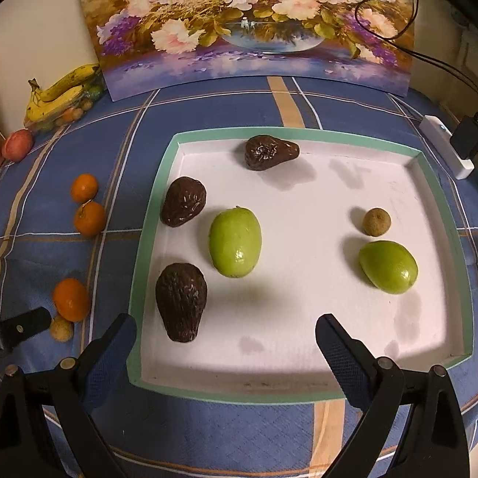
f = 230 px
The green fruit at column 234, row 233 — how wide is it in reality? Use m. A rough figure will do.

0.04 m.

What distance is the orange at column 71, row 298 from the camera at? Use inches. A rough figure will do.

6 in.

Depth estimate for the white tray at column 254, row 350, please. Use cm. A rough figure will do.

15 cm.

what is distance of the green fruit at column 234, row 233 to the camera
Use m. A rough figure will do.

0.15 m.

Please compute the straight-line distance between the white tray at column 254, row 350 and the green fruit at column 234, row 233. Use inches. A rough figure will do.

3 in.

